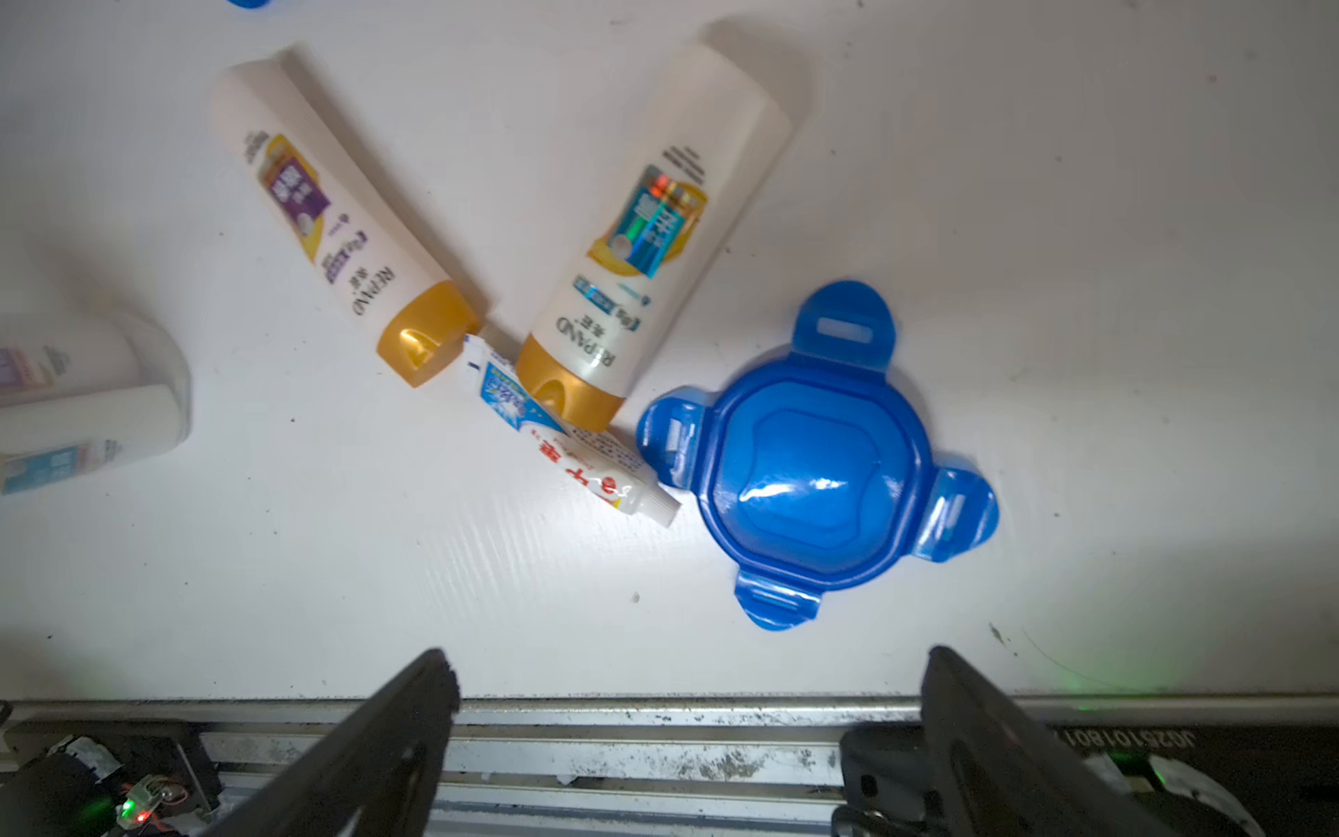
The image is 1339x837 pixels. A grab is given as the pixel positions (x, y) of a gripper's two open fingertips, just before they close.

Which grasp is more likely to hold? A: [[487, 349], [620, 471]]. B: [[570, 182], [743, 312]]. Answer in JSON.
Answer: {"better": "B", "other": "slips"}

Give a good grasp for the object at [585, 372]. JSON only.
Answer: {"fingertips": [[582, 207], [717, 310]]}

